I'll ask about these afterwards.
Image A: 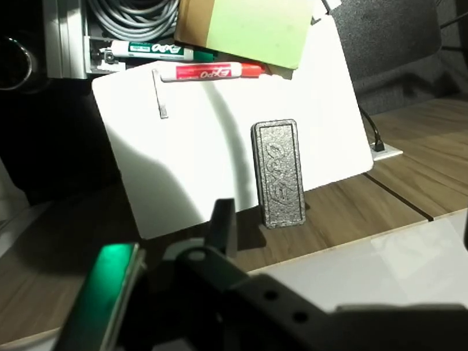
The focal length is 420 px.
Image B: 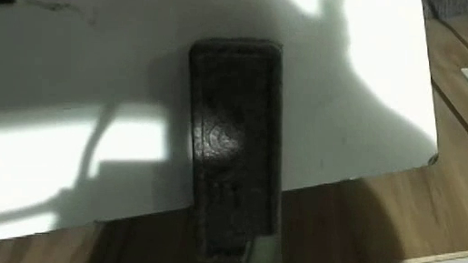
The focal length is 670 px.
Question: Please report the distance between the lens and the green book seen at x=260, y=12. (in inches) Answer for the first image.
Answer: Approx. 19.0 inches.

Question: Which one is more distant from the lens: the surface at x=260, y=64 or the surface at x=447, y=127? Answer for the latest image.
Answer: The surface at x=447, y=127.

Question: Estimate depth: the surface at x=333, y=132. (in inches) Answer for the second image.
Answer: Approx. 15.9 inches.

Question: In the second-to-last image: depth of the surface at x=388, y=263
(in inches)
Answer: Approx. 24.8 inches.

